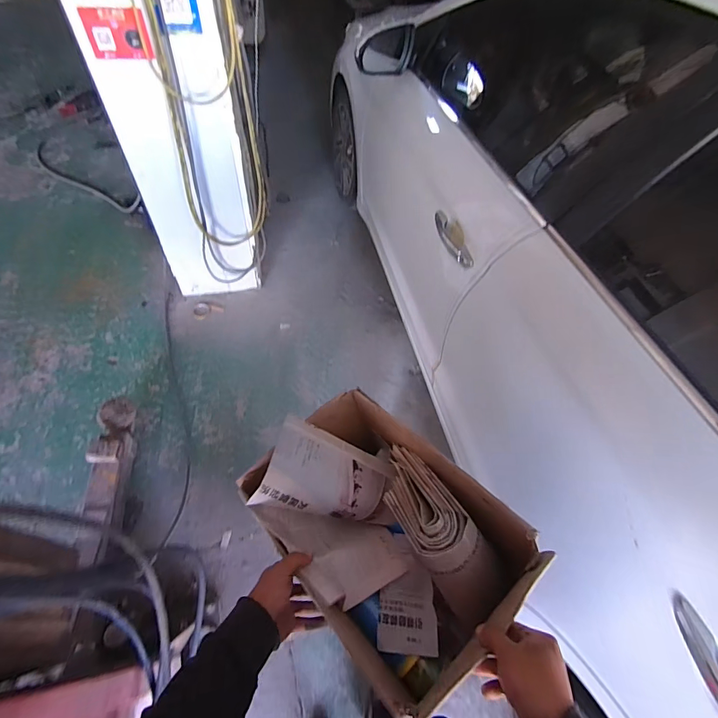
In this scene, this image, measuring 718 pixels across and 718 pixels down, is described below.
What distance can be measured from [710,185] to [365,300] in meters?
1.290

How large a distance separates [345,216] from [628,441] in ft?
7.072

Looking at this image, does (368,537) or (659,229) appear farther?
(659,229)

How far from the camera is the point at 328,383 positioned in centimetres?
175.9

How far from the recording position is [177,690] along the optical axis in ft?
1.348

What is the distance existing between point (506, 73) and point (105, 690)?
88.73 inches

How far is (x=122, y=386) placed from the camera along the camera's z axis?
1.704 metres

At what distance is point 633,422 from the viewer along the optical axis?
69.0 cm

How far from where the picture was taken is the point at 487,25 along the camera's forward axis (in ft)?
5.298

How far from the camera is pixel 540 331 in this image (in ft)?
2.824

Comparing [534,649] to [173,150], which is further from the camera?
[173,150]

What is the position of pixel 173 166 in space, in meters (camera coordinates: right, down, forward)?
(-0.655, -0.678, 1.390)

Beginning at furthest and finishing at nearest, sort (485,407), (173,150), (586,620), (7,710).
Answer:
(173,150) → (485,407) → (586,620) → (7,710)

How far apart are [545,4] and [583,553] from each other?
182.1 centimetres

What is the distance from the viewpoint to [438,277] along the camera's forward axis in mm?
1437

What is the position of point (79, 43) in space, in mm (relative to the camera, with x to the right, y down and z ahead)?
(-780, -879, 1100)

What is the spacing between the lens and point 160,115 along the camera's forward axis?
1262 millimetres

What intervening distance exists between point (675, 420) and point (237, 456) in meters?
1.377

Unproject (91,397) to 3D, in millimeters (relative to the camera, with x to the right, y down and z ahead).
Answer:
(-1127, 163, 1649)

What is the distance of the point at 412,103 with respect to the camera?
4.784 ft

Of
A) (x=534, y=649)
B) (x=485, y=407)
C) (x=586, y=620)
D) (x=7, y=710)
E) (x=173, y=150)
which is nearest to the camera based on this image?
(x=534, y=649)

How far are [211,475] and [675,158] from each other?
1589 millimetres

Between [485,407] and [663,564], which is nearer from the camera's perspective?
[663,564]
